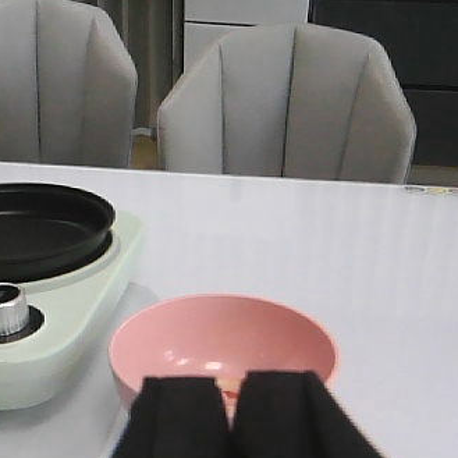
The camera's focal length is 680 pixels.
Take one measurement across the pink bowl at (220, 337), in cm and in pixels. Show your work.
Real size: about 12.8 cm
Edges: (110, 354), (336, 354)
Size in the image = 336 - 110 = 226 px
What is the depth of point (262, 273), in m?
0.632
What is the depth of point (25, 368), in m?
0.376
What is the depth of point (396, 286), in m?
0.619
